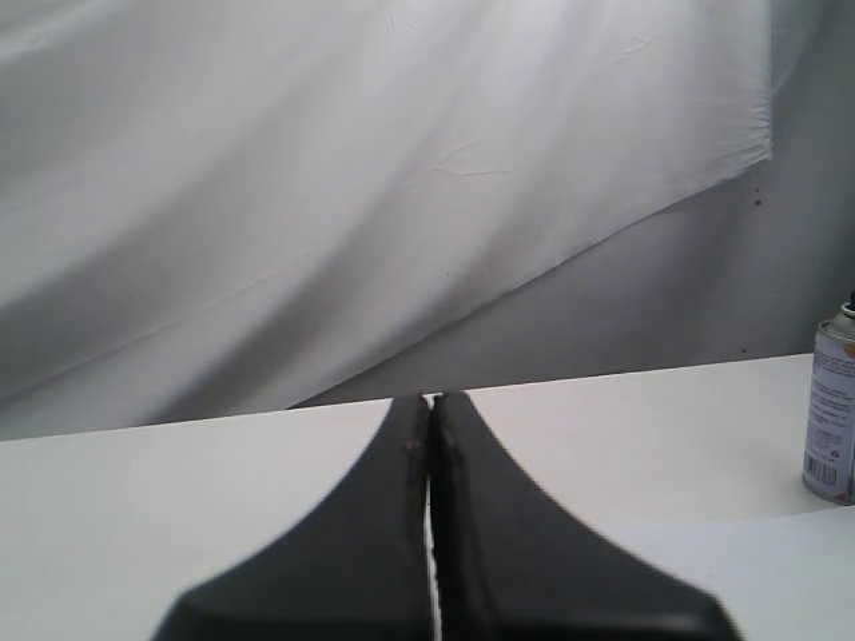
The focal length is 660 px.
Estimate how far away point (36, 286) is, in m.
0.808
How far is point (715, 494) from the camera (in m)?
0.524
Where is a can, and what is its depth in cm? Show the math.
Location: (834, 417)
Opposite edges: (828, 319), (828, 500)
Size in pixels = 500 - 319 = 181 px
Actual size ≈ 13.9 cm
Distance from the camera = focal length * actual size / size in pixels = 660 * 13.9 / 181 = 50.7 cm
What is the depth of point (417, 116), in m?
0.841
